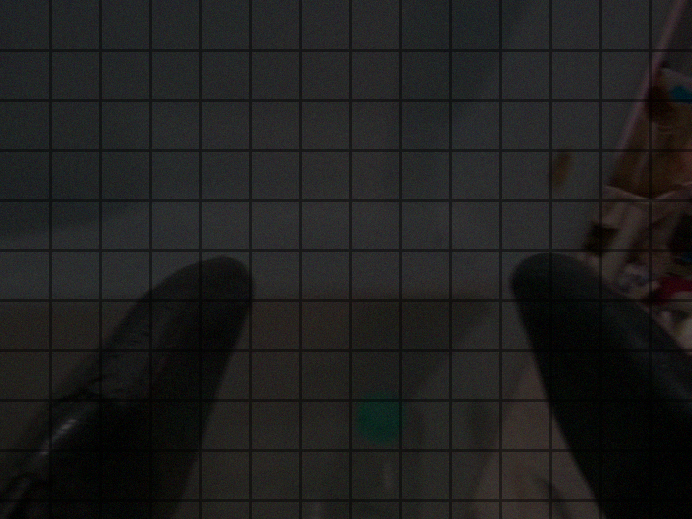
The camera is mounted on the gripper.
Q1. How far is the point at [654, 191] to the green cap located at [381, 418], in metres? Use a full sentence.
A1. A straight line from the point at [654, 191] to the green cap located at [381, 418] would be 1.108m long.

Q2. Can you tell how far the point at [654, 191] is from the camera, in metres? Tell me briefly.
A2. The point at [654, 191] appears at a camera distance of 1.051m.

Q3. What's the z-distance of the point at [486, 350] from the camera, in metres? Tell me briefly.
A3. The depth of the point at [486, 350] is 0.219m.

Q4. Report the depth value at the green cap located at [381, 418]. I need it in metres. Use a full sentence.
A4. The camera sees the green cap located at [381, 418] at a depth of 0.267m.

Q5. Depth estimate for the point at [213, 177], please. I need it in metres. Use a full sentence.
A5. From the look of it, the point at [213, 177] is 0.216m from the camera.

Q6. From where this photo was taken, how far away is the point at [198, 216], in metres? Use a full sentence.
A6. In this image, the depth of the point at [198, 216] is roughly 0.215m.

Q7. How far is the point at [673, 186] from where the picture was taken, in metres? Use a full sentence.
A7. Relative to the camera, the point at [673, 186] sits at a depth of 1.050m.

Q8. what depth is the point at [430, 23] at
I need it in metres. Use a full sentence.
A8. The range from the camera to the point at [430, 23] is 0.194m.

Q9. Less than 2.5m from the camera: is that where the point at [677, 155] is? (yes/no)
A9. yes

